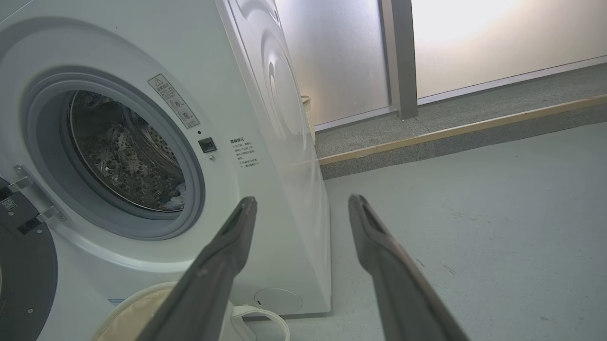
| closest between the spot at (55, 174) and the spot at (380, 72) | the spot at (55, 174) |
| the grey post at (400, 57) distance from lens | 1041 mm |
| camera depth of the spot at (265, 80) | 385 mm |
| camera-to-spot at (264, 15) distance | 462 mm |
